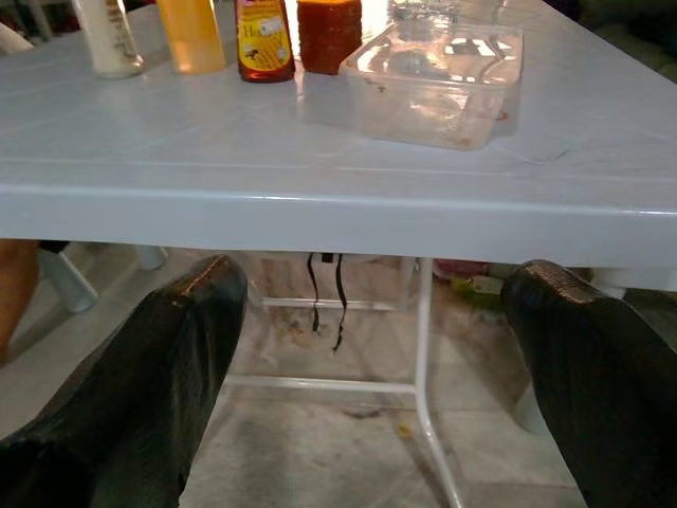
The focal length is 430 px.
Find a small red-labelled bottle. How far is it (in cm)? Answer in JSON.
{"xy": [264, 42], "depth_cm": 37.7}
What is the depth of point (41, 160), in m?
0.28
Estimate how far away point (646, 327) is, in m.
0.07
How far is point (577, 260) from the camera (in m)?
0.23
